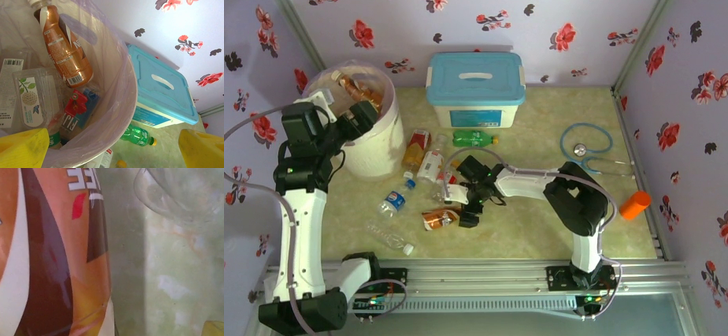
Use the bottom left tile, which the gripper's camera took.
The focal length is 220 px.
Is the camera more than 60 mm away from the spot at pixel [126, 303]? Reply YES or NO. YES
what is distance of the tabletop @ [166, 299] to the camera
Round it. 10 cm
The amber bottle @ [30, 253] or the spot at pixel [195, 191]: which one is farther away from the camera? The spot at pixel [195, 191]
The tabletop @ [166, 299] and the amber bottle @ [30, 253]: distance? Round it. 7 cm
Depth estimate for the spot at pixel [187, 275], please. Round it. 10 cm
